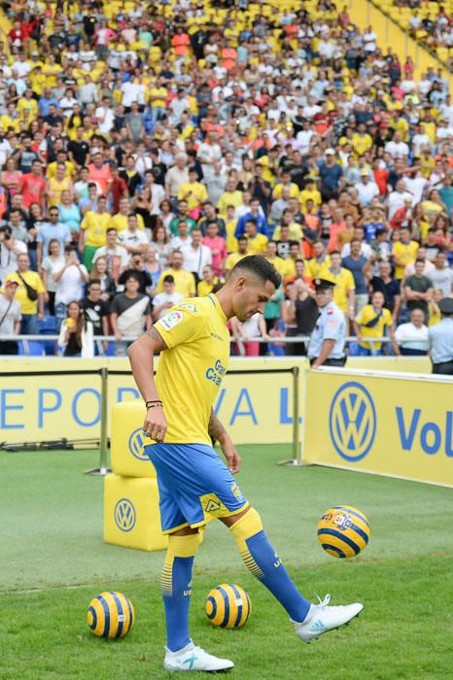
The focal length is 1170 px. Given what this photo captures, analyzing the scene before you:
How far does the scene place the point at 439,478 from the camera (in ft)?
40.1

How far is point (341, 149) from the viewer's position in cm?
2527

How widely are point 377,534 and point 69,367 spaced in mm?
6405

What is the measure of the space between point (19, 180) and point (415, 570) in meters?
13.0

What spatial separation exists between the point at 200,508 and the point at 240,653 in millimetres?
940

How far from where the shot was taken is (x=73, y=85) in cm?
2372

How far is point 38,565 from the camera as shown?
27.9 feet

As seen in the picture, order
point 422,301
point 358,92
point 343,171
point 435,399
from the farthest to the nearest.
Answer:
point 358,92
point 343,171
point 422,301
point 435,399

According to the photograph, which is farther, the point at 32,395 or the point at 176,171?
the point at 176,171

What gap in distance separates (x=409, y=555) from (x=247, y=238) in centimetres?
1103

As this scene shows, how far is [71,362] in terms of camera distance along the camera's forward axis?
599 inches

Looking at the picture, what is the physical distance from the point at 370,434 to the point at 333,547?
6267 millimetres

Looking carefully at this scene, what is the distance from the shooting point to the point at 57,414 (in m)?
14.9

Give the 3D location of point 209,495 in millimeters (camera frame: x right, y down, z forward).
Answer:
(-88, 807, 6051)

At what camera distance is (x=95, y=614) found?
260 inches

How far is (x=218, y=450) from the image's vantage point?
14664 millimetres

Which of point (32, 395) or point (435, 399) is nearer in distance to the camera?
point (435, 399)

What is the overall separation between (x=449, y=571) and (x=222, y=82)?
65.1 feet

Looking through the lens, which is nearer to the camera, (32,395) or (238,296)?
(238,296)

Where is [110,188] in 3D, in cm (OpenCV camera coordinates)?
(-203, -264, 2041)

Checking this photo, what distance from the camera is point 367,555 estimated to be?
29.3 feet

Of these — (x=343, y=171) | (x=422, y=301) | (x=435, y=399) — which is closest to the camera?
(x=435, y=399)

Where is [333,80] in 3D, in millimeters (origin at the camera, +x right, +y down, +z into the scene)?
(2709, -6558, 29500)
